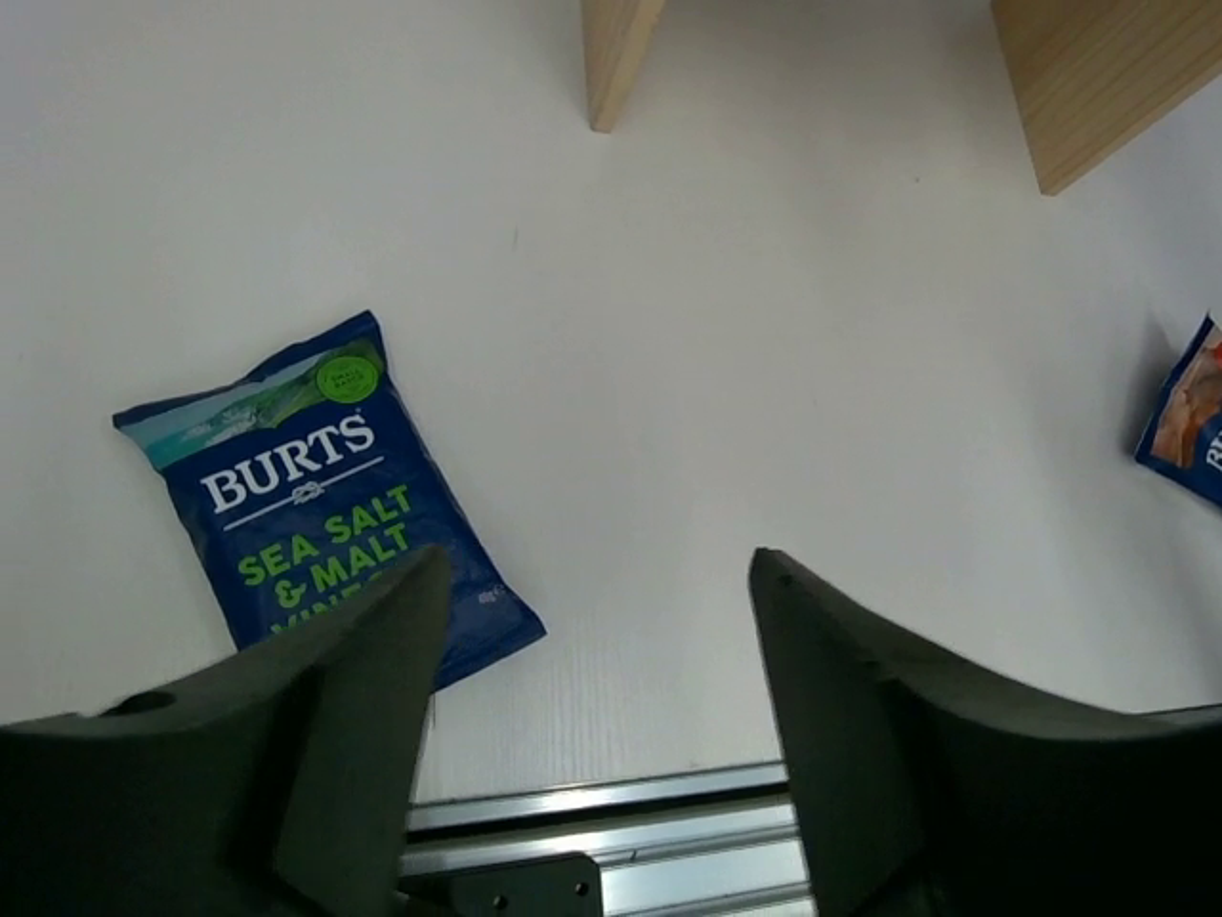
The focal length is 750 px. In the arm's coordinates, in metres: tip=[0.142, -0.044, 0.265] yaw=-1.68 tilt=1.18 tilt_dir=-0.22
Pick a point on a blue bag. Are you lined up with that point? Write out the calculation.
Blue bag: at (302, 478)
Going straight down, the gripper lands at: (478, 641)
Error right in the image ≈ -0.089 m
Error up in the image ≈ 0.073 m
Image right, in the arm's axes = (cos(yaw), sin(yaw)) = (cos(-1.68), sin(-1.68)) = (-0.109, -0.994)
Image up, in the arm's axes = (-sin(yaw), cos(yaw)) = (0.994, -0.109)
Move = error right * image right + error up * image up = -0.089 * (-0.109, -0.994) + 0.073 * (0.994, -0.109) = (0.082, 0.081) m
Target = tip + move = (0.142, -0.044) + (0.082, 0.081) = (0.224, 0.037) m
Length of the move = sqrt(0.082^2 + 0.081^2) = 0.115 m
Lined up (within 0.02 m)? 0.115 >= 0.02, so no
